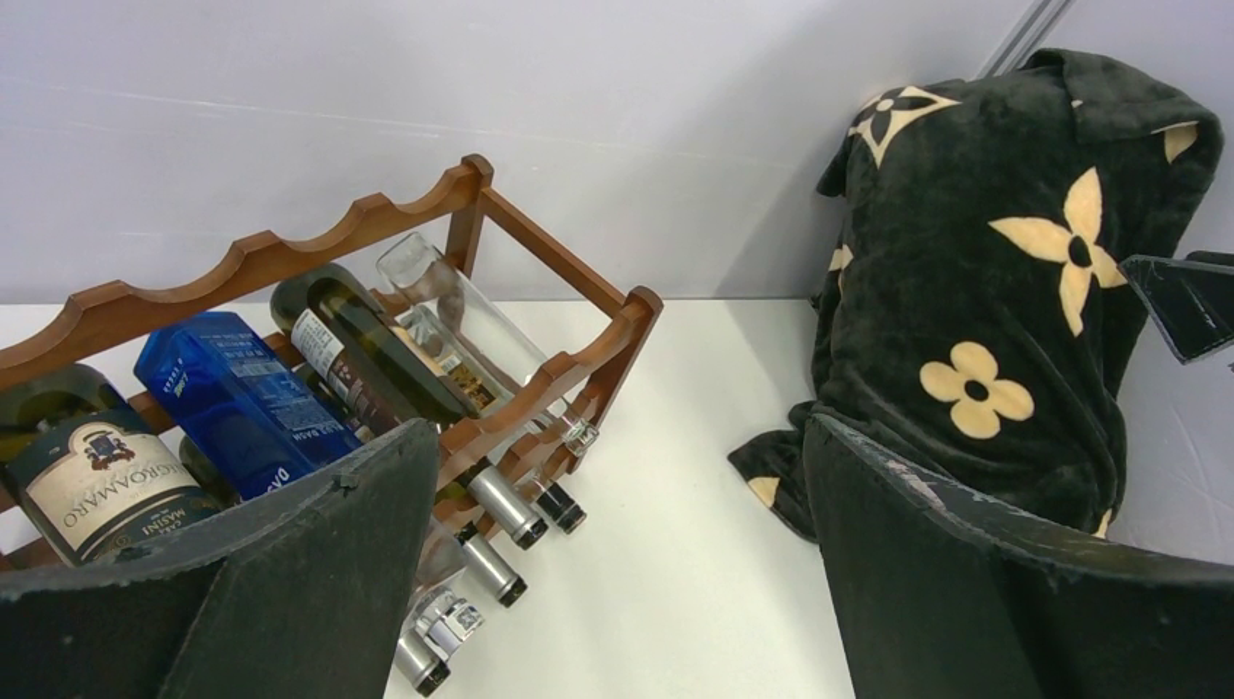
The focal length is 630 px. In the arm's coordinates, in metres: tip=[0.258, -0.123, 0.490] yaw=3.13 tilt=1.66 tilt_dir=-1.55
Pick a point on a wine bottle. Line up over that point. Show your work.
Wine bottle: at (101, 484)
Spot straight below the gripper: below the picture
Error right in the picture ≈ -0.220 m
Error up in the picture ≈ 0.103 m
Picture right, in the arm's axes = (cos(yaw), sin(yaw)) = (cos(3.13), sin(3.13)) = (-1.000, 0.012)
Picture up, in the arm's axes = (-sin(yaw), cos(yaw)) = (-0.012, -1.000)
Move = error right × picture right + error up × picture up = -0.220 × (-1.000, 0.012) + 0.103 × (-0.012, -1.000) = (0.219, -0.106) m
New position = tip + move = (0.258, -0.123) + (0.219, -0.106) = (0.477, -0.229) m
Length of the move = √(0.219² + (-0.106)²) = 0.243 m
Lined up already (within 0.02 m)? 0.243 ≥ 0.02, so no
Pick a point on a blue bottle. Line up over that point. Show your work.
Blue bottle: at (242, 404)
Spot straight below the gripper: below the picture
Error right in the picture ≈ -0.174 m
Error up in the picture ≈ 0.172 m
Picture right, in the arm's axes = (cos(yaw), sin(yaw)) = (cos(3.13), sin(3.13)) = (-1.000, 0.012)
Picture up, in the arm's axes = (-sin(yaw), cos(yaw)) = (-0.012, -1.000)
Move = error right × picture right + error up × picture up = -0.174 × (-1.000, 0.012) + 0.172 × (-0.012, -1.000) = (0.172, -0.174) m
New position = tip + move = (0.258, -0.123) + (0.172, -0.174) = (0.430, -0.297) m
Length of the move = √(0.172² + (-0.174)²) = 0.245 m
Lined up already (within 0.02 m)? 0.245 ≥ 0.02, so no
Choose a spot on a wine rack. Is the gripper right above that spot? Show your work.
Wine rack: at (114, 312)
Spot straight below the gripper: below the picture
Error right in the picture ≈ -0.239 m
Error up in the picture ≈ 0.177 m
Picture right, in the arm's axes = (cos(yaw), sin(yaw)) = (cos(3.13), sin(3.13)) = (-1.000, 0.012)
Picture up, in the arm's axes = (-sin(yaw), cos(yaw)) = (-0.012, -1.000)
Move = error right × picture right + error up × picture up = -0.239 × (-1.000, 0.012) + 0.177 × (-0.012, -1.000) = (0.237, -0.180) m
New position = tip + move = (0.258, -0.123) + (0.237, -0.180) = (0.495, -0.303) m
Length of the move = √(0.237² + (-0.180)²) = 0.298 m
Lined up (within 0.02 m)? 0.298 ≥ 0.02, so no
